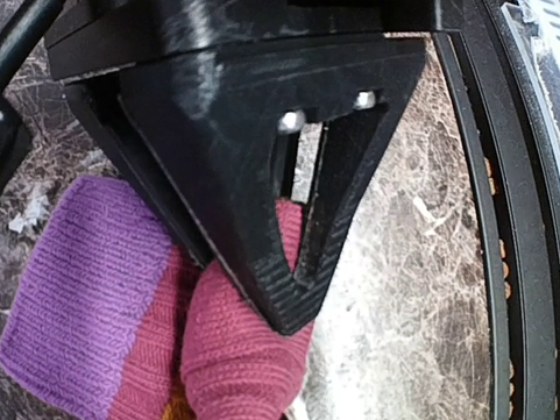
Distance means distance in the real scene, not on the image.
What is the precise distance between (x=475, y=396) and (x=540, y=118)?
0.136m

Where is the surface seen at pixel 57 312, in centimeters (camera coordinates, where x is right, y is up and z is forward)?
(-6.3, -2.9, 9.9)

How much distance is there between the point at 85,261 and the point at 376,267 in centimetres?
9.6

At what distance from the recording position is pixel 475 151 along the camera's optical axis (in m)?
0.159

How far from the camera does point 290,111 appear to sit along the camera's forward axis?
64 mm

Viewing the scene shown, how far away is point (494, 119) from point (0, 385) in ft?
0.750

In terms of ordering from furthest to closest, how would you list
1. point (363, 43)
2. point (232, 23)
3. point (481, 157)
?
point (481, 157)
point (363, 43)
point (232, 23)

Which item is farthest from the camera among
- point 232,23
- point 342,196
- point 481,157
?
point 481,157

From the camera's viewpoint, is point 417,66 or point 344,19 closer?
point 344,19

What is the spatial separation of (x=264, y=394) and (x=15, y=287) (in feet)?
0.312

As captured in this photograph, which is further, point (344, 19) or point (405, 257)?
point (405, 257)

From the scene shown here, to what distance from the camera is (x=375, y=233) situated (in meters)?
0.141

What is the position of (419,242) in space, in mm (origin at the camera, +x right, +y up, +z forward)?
(52, -12, 143)

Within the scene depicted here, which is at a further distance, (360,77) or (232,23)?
(360,77)

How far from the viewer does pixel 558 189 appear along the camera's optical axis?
0.162 m

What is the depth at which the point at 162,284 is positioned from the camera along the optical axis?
107 millimetres

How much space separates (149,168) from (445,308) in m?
0.115

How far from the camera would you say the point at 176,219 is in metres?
0.092

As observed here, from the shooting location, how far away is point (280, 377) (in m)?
0.083

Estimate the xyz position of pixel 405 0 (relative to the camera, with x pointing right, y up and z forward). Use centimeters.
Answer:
(2.4, 3.9, 6.5)

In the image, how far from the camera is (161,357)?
100 millimetres

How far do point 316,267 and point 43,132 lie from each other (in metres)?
0.111

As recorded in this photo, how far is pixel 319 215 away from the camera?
0.096 metres
